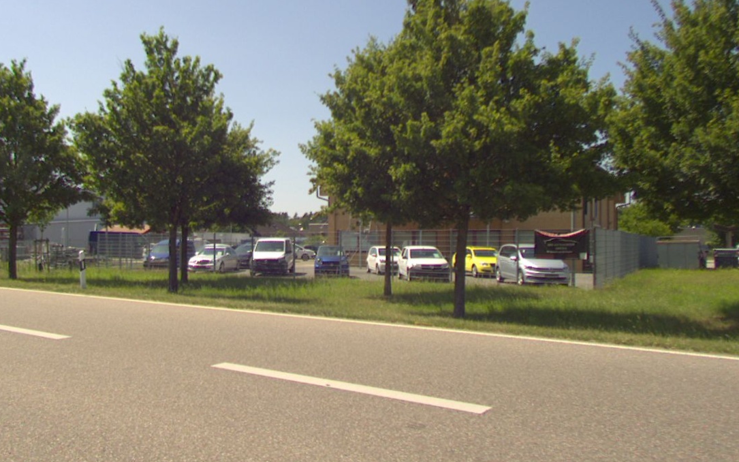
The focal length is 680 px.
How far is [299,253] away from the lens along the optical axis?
3042cm

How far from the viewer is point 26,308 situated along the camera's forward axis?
12.3 meters

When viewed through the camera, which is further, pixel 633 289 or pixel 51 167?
pixel 51 167

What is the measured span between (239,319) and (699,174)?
38.6ft

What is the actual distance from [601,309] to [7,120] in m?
21.1

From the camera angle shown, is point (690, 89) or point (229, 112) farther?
point (229, 112)

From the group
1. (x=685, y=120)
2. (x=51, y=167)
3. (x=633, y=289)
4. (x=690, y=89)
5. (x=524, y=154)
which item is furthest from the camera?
(x=51, y=167)

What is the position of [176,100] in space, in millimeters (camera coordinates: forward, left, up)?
(20222, 5933, 3909)

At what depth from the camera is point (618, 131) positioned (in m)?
17.7

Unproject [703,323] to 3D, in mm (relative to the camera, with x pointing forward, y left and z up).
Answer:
(16807, -7389, -2024)

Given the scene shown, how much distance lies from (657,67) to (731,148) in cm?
363

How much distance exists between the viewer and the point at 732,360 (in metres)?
7.86

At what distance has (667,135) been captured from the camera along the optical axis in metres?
17.2

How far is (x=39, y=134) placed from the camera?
25811 millimetres

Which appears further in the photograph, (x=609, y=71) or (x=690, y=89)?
(x=690, y=89)

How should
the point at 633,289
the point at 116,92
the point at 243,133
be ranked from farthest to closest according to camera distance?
the point at 243,133, the point at 633,289, the point at 116,92

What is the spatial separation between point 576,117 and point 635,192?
3.66 m

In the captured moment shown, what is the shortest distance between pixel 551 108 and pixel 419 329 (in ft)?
20.8

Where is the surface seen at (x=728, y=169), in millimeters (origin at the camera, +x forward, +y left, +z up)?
(15960, -7533, 1293)

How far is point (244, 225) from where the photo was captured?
88.2ft

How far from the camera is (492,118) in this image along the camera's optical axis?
1297 cm

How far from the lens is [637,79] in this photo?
56.7 ft

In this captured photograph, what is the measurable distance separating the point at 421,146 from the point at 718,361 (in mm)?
7067
